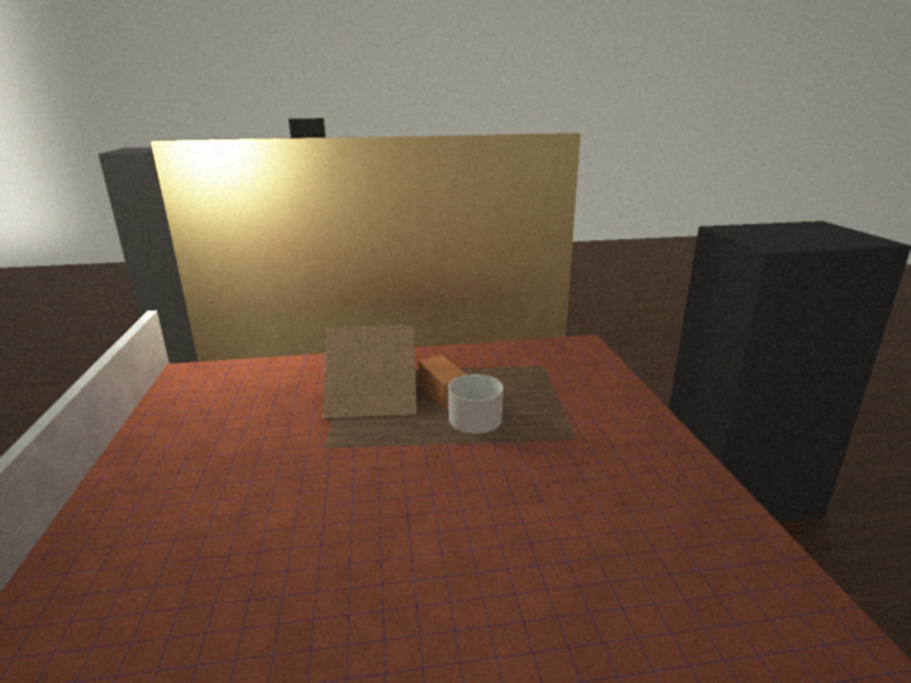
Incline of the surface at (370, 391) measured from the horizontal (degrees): 42
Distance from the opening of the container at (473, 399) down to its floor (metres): 0.067
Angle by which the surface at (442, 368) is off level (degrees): 0
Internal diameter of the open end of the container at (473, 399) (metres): 0.099
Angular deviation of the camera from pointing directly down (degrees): 66
